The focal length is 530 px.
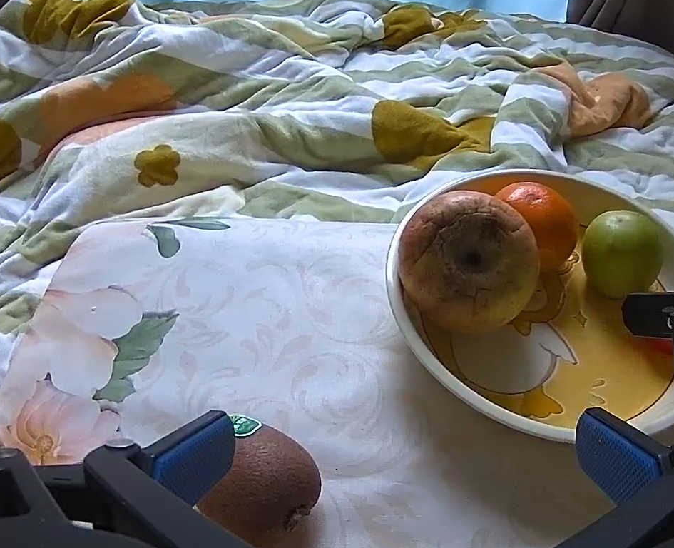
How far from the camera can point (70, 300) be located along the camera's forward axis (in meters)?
0.317

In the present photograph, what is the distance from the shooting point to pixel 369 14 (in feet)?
3.358

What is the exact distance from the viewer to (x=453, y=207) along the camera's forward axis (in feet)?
0.809

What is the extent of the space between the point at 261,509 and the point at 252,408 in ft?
0.235

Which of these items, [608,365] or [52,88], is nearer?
[608,365]

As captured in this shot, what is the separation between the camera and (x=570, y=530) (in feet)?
0.675

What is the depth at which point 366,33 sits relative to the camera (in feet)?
3.209

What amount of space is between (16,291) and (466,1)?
4.277 ft

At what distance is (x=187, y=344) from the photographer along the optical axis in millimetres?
291

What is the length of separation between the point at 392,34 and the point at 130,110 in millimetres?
535

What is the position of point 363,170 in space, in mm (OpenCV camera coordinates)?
(34, -137, 700)

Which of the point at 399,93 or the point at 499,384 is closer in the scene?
the point at 499,384

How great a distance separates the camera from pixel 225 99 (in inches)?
31.68

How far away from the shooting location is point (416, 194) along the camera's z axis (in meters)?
0.607

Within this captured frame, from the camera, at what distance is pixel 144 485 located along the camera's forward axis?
0.275 feet

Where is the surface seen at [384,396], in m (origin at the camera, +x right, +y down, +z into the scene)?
(0.023, 0.062, 0.263)

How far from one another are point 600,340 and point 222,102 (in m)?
0.696

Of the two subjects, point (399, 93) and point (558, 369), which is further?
point (399, 93)

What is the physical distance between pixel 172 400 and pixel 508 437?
0.173 meters

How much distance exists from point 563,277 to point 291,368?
0.171 m

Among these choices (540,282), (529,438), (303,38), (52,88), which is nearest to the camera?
(529,438)

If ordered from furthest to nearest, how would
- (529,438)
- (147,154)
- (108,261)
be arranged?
(147,154)
(108,261)
(529,438)

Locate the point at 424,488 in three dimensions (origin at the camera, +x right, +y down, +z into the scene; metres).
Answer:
(0.038, 0.098, 0.228)
